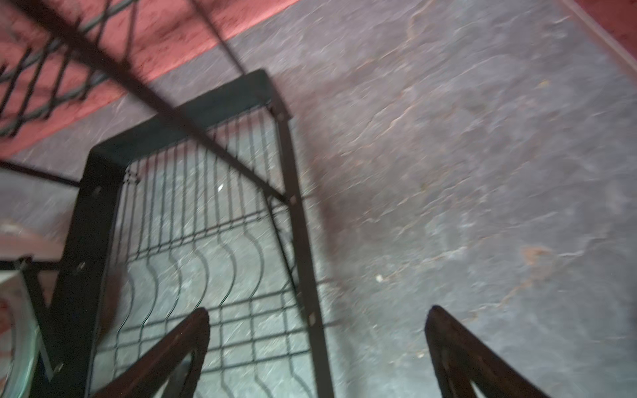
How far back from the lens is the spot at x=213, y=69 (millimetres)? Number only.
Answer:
402
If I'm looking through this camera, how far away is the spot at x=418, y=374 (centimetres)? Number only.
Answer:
18.8
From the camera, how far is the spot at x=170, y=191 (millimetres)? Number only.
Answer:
336
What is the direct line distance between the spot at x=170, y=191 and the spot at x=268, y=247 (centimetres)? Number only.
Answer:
18.9
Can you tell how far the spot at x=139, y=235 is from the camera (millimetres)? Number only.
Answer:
329
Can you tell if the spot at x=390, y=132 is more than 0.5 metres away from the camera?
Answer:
Nope
